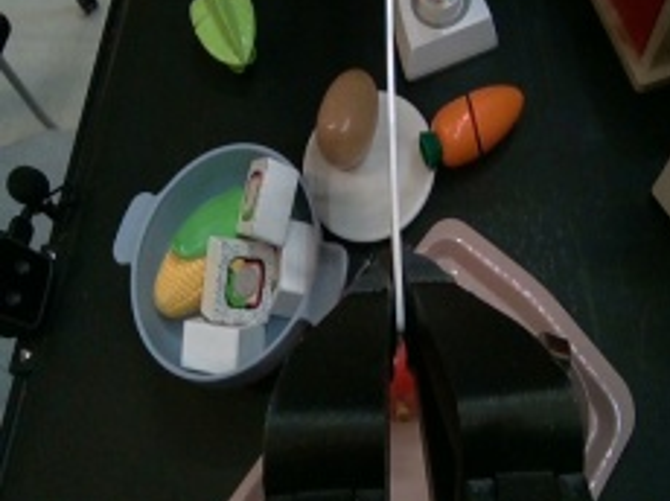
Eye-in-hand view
Of the pink board near x=519, y=281 and the plate near x=356, y=202, which one is farther from the camera?
Answer: It would be the plate.
From where this photo was taken, how far away is the carrot near x=476, y=123 (centimetres)?
Answer: Its depth is about 32cm.
Next, the distance between the plate near x=356, y=202 and the carrot near x=476, y=123. Report lengths in centimetres.
Answer: About 9cm.
